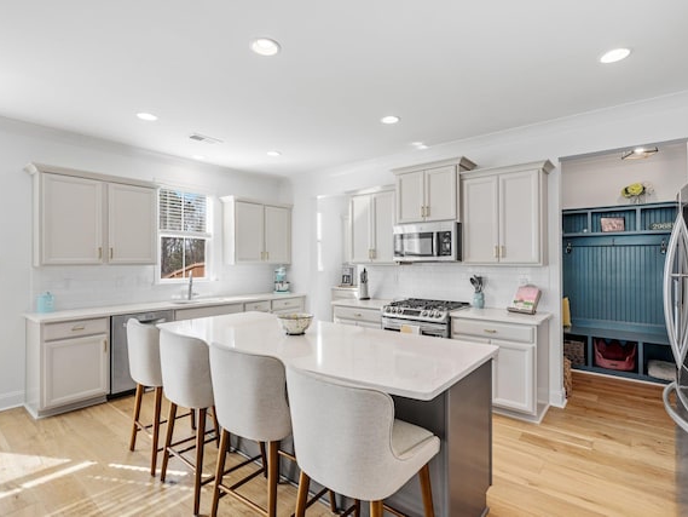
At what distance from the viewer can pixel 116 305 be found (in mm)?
4246

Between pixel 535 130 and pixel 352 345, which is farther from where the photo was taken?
pixel 535 130

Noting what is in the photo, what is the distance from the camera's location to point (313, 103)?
3.15 meters

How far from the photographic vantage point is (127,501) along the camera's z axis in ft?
7.27

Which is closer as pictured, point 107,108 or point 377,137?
point 107,108

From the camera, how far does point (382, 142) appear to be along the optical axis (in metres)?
4.17

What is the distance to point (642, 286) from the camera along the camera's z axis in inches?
166

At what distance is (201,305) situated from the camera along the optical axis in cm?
439

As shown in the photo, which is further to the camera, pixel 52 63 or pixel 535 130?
pixel 535 130

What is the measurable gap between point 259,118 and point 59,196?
2057 mm

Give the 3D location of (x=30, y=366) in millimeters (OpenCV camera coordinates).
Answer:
(-2928, 1007, 3587)

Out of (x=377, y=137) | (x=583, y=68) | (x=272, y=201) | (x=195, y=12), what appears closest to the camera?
(x=195, y=12)

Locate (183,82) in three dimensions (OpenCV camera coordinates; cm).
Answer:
(-118, -129, 279)

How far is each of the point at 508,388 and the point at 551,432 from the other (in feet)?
1.48

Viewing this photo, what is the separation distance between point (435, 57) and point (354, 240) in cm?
265

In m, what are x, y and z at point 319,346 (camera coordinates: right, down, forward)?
(-0.14, 0.50, 2.14)

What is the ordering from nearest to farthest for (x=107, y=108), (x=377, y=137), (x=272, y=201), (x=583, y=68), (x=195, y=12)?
(x=195, y=12) → (x=583, y=68) → (x=107, y=108) → (x=377, y=137) → (x=272, y=201)

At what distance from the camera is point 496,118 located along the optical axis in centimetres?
344

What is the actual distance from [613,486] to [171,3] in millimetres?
3735

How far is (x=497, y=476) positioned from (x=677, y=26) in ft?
9.48

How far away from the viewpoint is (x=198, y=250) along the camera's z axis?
514 centimetres

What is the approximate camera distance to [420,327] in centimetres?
368

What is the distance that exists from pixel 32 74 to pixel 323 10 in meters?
2.20
